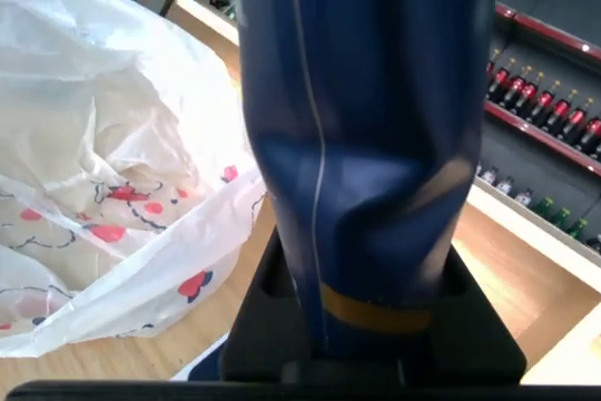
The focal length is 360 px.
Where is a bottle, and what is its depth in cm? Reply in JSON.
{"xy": [554, 121], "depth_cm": 200.7}
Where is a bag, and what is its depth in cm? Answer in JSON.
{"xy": [117, 187], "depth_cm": 34.7}
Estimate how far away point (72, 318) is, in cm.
16.7
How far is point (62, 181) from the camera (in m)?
0.32
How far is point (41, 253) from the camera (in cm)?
25.3
